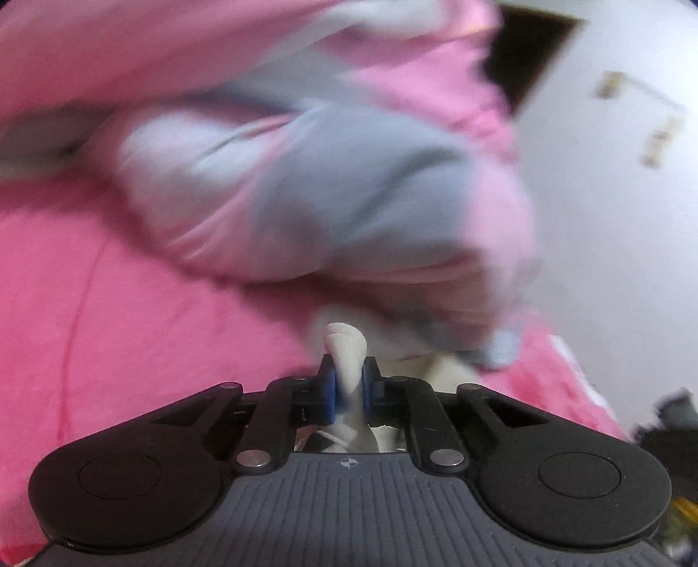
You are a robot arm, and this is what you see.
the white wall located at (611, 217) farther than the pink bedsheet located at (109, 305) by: 95 cm
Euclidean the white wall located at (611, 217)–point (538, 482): 158 cm
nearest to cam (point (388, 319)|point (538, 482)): point (538, 482)
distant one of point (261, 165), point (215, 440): point (261, 165)
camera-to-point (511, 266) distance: 19 cm
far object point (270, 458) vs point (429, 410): point (429, 410)
